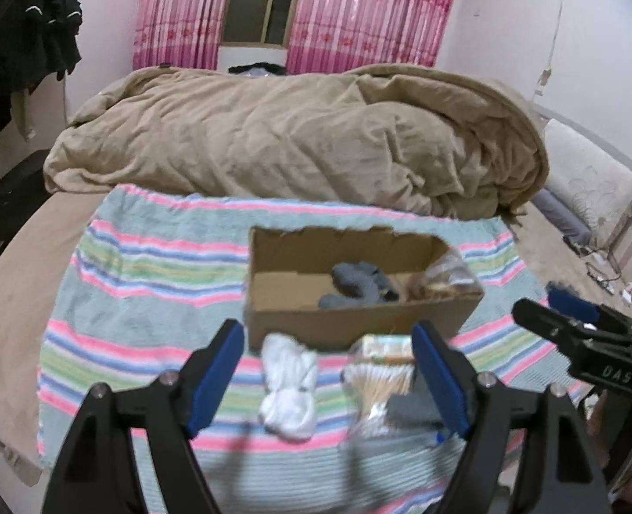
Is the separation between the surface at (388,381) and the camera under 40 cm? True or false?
True
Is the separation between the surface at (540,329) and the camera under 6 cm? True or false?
False
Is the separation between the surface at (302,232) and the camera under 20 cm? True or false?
False
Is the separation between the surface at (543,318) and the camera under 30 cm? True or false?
True
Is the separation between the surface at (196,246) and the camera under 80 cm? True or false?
True
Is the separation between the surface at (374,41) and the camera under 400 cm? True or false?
True
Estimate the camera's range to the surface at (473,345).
29.2 cm
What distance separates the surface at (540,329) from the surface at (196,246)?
38.5 cm
